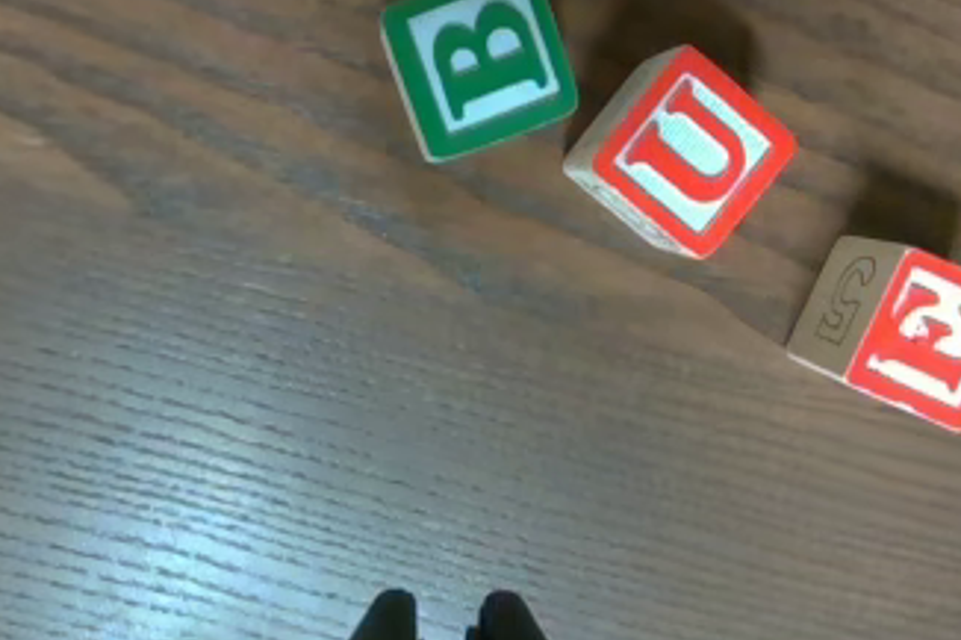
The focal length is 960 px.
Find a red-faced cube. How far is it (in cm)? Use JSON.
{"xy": [909, 325], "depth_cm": 18.9}
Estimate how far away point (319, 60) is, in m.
0.20
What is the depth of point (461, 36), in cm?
17.7
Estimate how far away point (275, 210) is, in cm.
20.9
